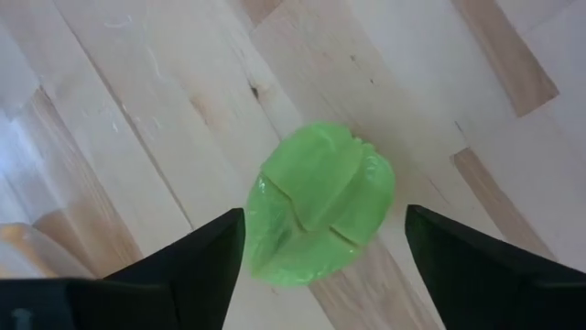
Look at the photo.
The camera sees the lime-green ribbed toy vegetable at a depth of eleven centimetres.
